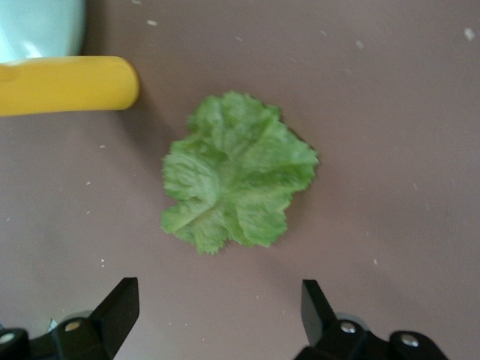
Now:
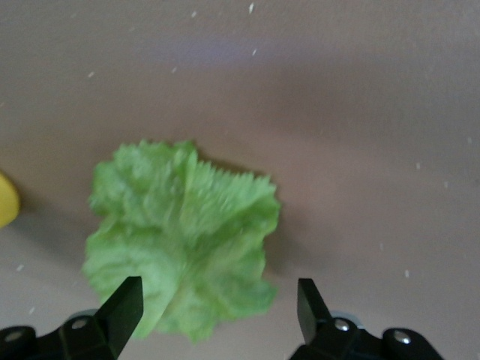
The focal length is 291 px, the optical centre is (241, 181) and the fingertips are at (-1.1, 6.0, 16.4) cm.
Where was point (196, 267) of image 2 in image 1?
[234, 194]
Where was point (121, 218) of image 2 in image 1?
[204, 138]
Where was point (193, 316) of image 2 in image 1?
[210, 233]
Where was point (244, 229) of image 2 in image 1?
[281, 183]
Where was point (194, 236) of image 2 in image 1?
[247, 171]
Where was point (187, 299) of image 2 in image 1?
[213, 217]
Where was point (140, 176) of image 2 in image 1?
[234, 115]
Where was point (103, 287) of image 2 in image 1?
[170, 177]
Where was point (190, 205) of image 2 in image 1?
[262, 145]
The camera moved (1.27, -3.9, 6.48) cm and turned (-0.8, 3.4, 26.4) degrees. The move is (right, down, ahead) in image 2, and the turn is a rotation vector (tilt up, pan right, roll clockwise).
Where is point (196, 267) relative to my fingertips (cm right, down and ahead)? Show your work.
In image 1: (234, 194)
Lens distortion: small
Without the rotation = (234, 194) rotated by (0.8, -3.4, -26.4) degrees = (223, 196)
Disparity in y = 196 - 267 = -71 px
Pixels from centre = 196 - 181 = 15 px
Depth = (focal length * move down - pixels from centre * move ahead) / disparity = (291 * (-3.9) - 15 * 6.48) / (-71) = (-1134.9 - 97.2) / (-71) = -1232.1 / (-71) = 17.4 cm
Right of the camera = (x - centre x) * depth / focal length = (196 - 241) * 17.4 / 291 = -2.7 cm
Down from the camera = (y - centre y) * depth / focal length = (267 - 181) * 17.4 / 291 = 5.1 cm
From the fingertips = (right, down, depth) - fingertips = (-2.7, 5.1, 17.4) - (-1.1, 6.0, 16.4) = (-1.6, -0.9, 1.0) cm
Between the fingers? maybe
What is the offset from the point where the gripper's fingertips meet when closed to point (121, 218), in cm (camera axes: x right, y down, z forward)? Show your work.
In image 1: (204, 138)
Lens distortion: small
Without the rotation = (204, 138) rotated by (0.8, -3.4, -26.4) degrees = (170, 159)
Disparity in y = 159 - 218 = -59 px
Pixels from centre = 159 - 181 = -22 px
Depth = (focal length * move down - pixels from centre * move ahead) / disparity = (291 * (-3.9) - (-22) * 6.48) / (-59) = (-1134.9 - (-142.56)) / (-59) = -992.34 / (-59) = 16.8 cm
Right of the camera = (x - centre x) * depth / focal length = (121 - 241) * 16.8 / 291 = -6.9 cm
Down from the camera = (y - centre y) * depth / focal length = (218 - 181) * 16.8 / 291 = 2.1 cm
From the fingertips = (right, down, depth) - fingertips = (-6.9, 2.1, 16.8) - (-1.1, 6.0, 16.4) = (-5.8, -3.9, 0.4) cm
Between the fingers? no
